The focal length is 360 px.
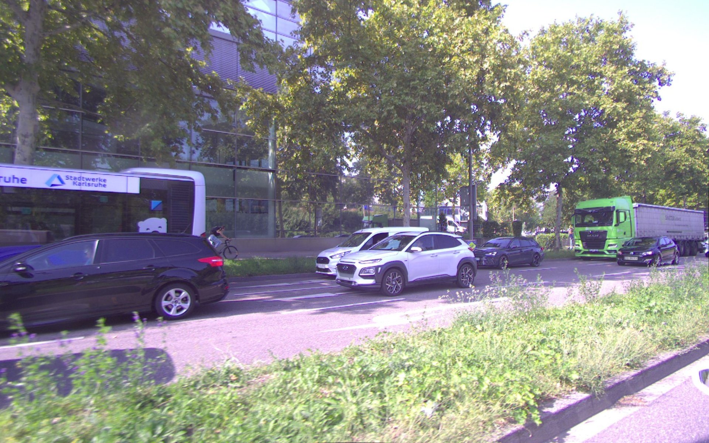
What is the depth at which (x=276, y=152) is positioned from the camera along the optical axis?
28.8m

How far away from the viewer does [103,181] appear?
26.3 feet

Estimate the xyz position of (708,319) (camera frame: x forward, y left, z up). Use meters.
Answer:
(5.19, -5.01, -1.30)

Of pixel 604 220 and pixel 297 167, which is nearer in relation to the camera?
pixel 297 167

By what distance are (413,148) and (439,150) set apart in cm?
155

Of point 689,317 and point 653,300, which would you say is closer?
point 689,317

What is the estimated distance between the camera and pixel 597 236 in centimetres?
2208

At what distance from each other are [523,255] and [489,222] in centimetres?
2040

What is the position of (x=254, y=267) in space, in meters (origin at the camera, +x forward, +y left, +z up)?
(13.20, 3.73, -1.51)

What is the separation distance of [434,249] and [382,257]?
1.81 meters

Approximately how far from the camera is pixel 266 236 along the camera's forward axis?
79.4 ft

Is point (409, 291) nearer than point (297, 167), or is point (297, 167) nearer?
point (409, 291)

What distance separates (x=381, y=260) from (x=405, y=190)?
10584 millimetres

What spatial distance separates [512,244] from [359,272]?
10984 mm

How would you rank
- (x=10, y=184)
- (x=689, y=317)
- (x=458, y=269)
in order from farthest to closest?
(x=458, y=269) > (x=10, y=184) > (x=689, y=317)

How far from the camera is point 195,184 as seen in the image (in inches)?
356

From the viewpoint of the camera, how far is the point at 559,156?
21.5 m

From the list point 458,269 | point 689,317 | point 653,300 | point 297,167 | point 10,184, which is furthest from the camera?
point 297,167

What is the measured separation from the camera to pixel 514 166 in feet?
87.3

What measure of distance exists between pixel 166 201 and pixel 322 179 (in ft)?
83.9

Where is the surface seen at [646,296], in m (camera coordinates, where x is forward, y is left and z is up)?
(6.68, -5.32, -1.27)

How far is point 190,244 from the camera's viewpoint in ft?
21.4

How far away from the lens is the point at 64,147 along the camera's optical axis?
18494mm
